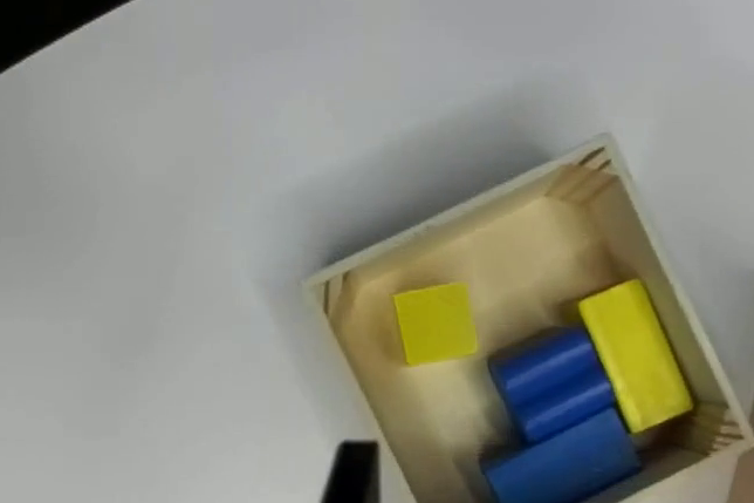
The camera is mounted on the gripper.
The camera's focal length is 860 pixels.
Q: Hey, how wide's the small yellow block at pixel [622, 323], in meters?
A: Approximately 0.029 m.
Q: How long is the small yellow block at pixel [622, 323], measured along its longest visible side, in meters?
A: I'd say 0.059 m.
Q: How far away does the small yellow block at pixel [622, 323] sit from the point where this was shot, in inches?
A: It's roughly 13.9 in from the lens.
